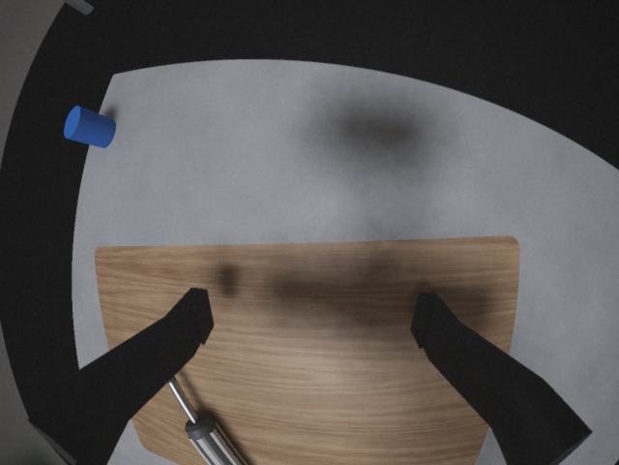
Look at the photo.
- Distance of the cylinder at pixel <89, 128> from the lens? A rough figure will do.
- 6 inches.
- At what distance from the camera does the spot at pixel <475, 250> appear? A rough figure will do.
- 5 inches.
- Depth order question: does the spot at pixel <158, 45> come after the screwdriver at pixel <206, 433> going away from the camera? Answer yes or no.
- Yes.
